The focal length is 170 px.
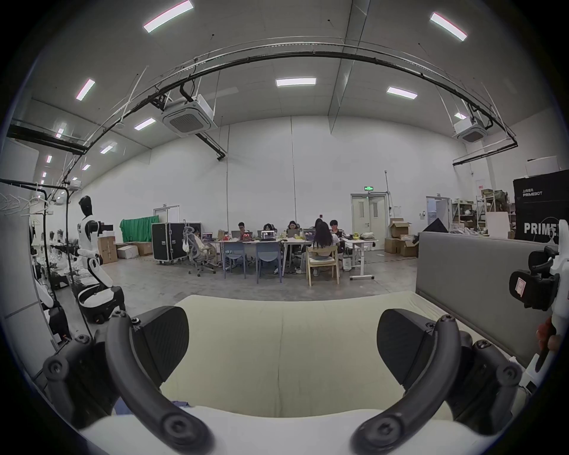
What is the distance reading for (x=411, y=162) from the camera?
5.578 metres

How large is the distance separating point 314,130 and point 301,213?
3.376 metres

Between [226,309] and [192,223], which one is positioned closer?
[226,309]

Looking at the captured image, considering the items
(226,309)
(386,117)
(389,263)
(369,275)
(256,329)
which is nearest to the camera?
(256,329)

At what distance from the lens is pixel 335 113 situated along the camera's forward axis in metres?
4.738

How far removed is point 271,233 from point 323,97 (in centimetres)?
508.3

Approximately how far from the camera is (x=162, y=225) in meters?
4.231

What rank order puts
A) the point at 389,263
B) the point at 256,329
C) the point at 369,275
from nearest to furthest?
1. the point at 256,329
2. the point at 369,275
3. the point at 389,263

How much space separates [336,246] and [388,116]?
6632 mm

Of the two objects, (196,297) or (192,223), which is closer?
(196,297)

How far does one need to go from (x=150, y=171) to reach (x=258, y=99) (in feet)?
20.858

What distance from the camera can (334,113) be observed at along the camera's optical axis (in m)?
4.812

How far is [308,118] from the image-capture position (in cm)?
586.4

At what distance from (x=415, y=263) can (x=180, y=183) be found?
29.481 ft

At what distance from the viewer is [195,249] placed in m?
3.499

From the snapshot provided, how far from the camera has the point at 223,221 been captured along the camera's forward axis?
20.472 feet

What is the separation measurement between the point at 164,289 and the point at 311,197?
17.204 feet

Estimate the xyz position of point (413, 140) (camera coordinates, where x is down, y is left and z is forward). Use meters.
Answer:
(-4.017, -5.878, 5.496)

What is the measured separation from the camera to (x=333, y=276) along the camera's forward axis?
3.350 metres

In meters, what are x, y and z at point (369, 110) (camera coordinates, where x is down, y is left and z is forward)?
(-4.723, -3.406, 5.094)

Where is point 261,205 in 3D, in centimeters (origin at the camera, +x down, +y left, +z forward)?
(-84.1, 84.1, 610.2)

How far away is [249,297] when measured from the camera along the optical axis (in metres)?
2.429

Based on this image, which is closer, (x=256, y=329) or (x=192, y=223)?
(x=256, y=329)
